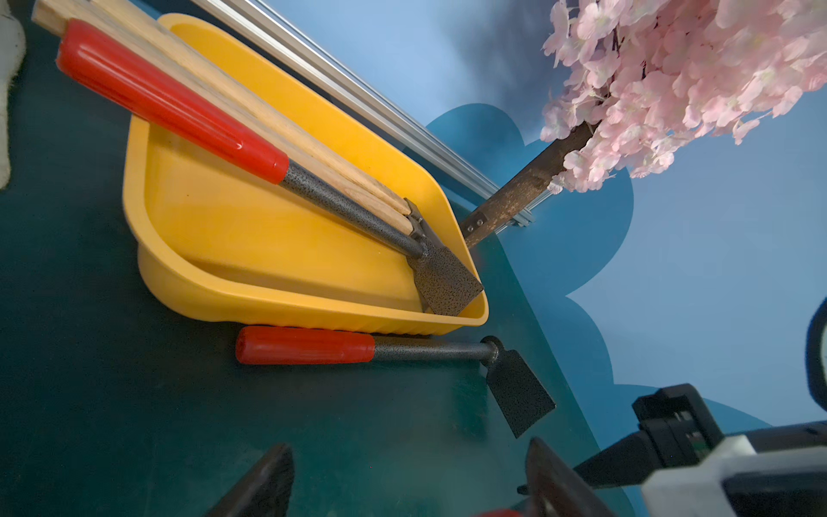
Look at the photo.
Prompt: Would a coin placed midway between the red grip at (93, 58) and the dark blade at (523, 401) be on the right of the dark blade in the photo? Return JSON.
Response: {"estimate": "no"}

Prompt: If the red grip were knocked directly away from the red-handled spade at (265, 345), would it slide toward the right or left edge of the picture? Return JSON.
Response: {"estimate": "left"}

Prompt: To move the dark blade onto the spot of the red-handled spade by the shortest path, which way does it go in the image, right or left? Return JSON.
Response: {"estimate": "left"}

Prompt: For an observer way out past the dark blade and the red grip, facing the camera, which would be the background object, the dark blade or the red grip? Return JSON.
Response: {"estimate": "the red grip"}

